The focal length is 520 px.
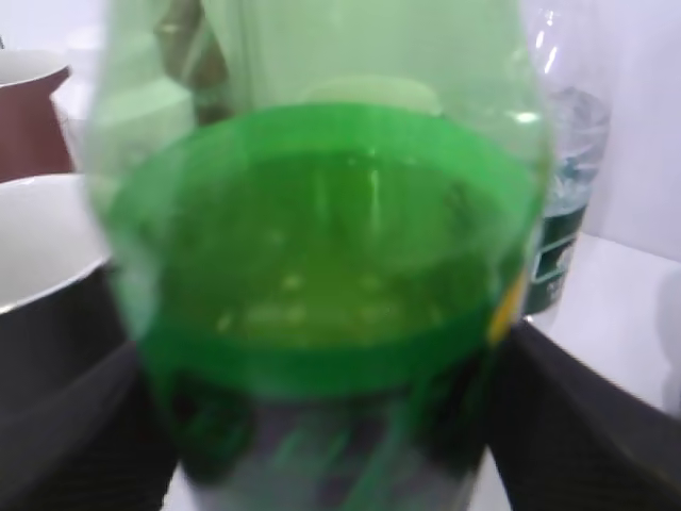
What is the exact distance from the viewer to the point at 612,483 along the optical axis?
6.9 cm

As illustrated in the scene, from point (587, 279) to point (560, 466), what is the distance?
0.203 meters

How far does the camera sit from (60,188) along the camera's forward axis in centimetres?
20.3

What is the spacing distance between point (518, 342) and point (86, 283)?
13.0 centimetres

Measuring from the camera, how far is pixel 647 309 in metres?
0.247

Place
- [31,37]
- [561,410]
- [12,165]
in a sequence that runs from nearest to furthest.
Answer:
[561,410] → [12,165] → [31,37]

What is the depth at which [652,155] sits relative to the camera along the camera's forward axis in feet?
0.859

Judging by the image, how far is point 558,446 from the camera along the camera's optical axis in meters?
0.083

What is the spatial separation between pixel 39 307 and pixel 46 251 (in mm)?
65

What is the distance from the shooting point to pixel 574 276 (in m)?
0.267

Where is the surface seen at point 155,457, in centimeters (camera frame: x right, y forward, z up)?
(-3.4, 9.5, -4.0)

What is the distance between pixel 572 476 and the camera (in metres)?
0.078

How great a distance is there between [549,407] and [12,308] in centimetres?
14.2

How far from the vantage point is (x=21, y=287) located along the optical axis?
0.209 metres

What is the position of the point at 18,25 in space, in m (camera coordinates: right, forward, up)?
(-0.333, 0.540, 0.217)

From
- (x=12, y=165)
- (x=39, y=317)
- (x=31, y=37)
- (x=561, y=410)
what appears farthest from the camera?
(x=31, y=37)

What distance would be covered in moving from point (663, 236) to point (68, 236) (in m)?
0.285

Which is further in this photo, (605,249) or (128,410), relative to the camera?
(605,249)

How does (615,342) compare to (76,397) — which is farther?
(615,342)

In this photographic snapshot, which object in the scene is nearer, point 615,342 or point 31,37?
point 615,342

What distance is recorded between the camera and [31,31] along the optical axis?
53.1 centimetres

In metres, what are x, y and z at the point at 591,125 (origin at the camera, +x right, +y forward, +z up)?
(0.082, 0.174, 0.037)

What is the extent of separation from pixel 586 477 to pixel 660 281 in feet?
0.740
